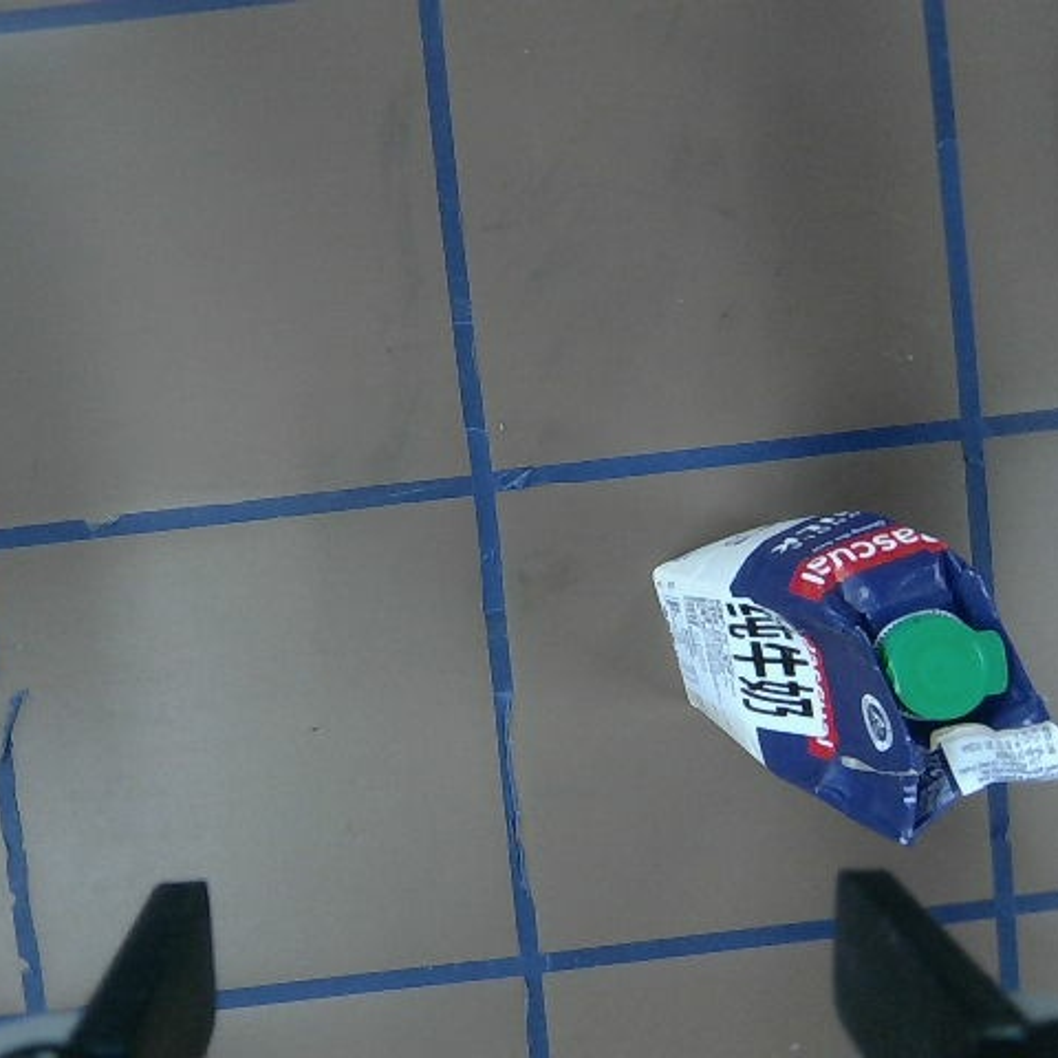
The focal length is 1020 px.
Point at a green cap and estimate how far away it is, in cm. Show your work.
Position in the image: (948, 666)
Opposite edges: (892, 680), (1002, 643)
Size in the image = √((1002 − 892)² + (680 − 643)²) = 116 px
True size ≈ 3.4 cm
Depth = focal length × true size / size in the image = 1020 × 3.4 / 116 = 29.9 cm
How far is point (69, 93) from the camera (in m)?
0.468
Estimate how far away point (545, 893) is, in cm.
49.6
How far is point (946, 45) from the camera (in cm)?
47.2
